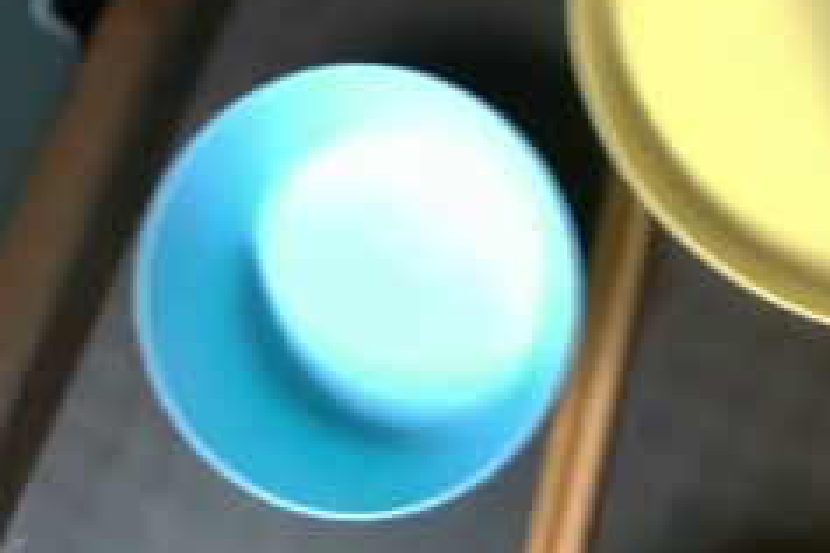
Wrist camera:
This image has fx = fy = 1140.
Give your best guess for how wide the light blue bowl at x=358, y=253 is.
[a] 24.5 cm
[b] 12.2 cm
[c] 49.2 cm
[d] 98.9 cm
[b]
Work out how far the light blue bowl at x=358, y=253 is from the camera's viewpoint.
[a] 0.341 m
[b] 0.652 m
[a]
